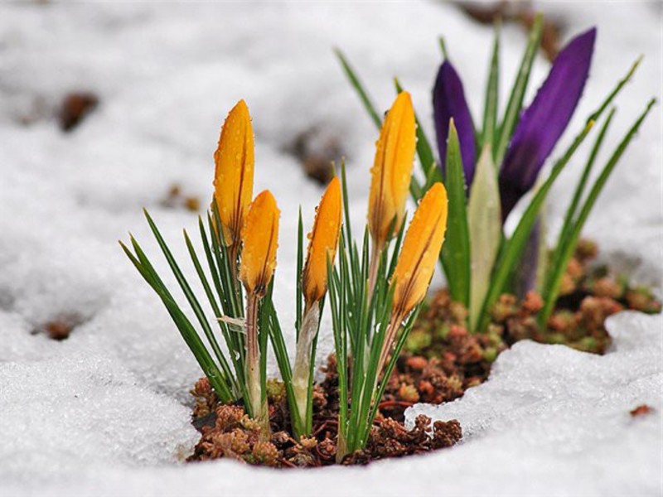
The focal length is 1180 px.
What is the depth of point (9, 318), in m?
0.41
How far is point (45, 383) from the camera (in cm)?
34.9
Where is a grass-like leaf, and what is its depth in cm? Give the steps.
Pixel: (584, 214)
Edge pixels: (539, 324), (652, 98)
Size in the image = sqrt((652 - 539)^2 + (324 - 98)^2) = 253 px
Real size ≈ 9.0 cm
Depth = focal length * real size / size in the image = 1180 * 9.0 / 253 = 42.0 cm
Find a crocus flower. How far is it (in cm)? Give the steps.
Pixel: (314, 289)
Edge pixels: (299, 433), (331, 180)
Size in the image = sqrt((331 - 299)^2 + (433 - 180)^2) = 255 px
Real size ≈ 6.9 cm
Depth = focal length * real size / size in the image = 1180 * 6.9 / 255 = 31.9 cm
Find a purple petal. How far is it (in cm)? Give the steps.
Pixel: (544, 119)
Edge pixels: (503, 217), (592, 28)
Size in the image = sqrt((592 - 503)^2 + (217 - 28)^2) = 209 px
Real size ≈ 7.0 cm
Depth = focal length * real size / size in the image = 1180 * 7.0 / 209 = 39.5 cm
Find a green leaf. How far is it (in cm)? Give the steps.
Pixel: (536, 205)
Edge pixels: (479, 327), (638, 59)
Size in the image = sqrt((638 - 479)^2 + (327 - 59)^2) = 312 px
Real size ≈ 10.8 cm
Depth = focal length * real size / size in the image = 1180 * 10.8 / 312 = 40.8 cm
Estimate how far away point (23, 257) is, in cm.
44.1
